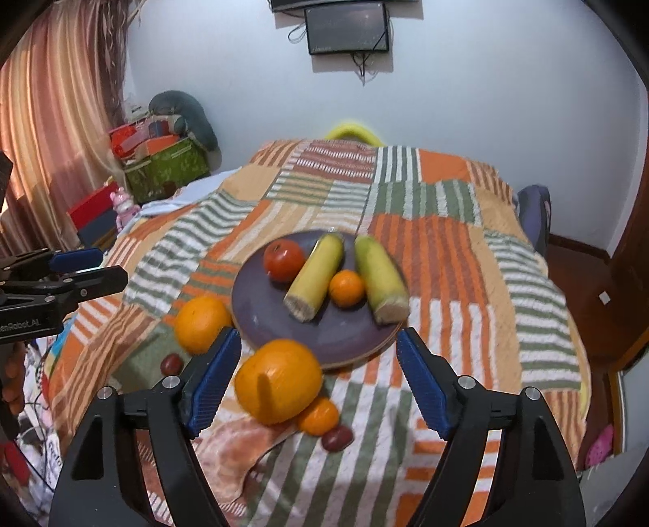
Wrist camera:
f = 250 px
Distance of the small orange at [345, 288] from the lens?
about 0.251 m
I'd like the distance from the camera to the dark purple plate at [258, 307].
about 0.267 m
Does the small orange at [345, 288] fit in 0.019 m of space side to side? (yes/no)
no
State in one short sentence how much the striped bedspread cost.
The photo can't show what the bedspread cost.
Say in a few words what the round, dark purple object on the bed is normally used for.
Holding or serving food
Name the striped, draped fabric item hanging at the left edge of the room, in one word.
Curtain
